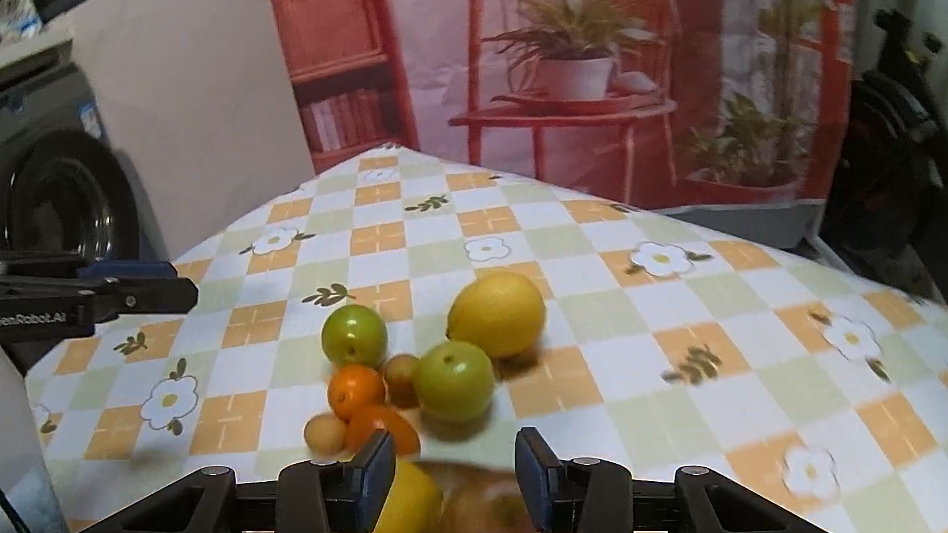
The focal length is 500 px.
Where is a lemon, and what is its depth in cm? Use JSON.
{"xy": [500, 312], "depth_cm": 30.2}
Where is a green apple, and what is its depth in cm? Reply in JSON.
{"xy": [352, 333], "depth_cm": 31.5}
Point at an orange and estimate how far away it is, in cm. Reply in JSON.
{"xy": [356, 387], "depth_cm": 28.4}
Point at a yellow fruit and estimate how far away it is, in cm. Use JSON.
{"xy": [408, 520], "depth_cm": 20.2}
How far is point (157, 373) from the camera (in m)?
0.368
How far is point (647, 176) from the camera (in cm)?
96.2
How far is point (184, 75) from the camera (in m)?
1.005
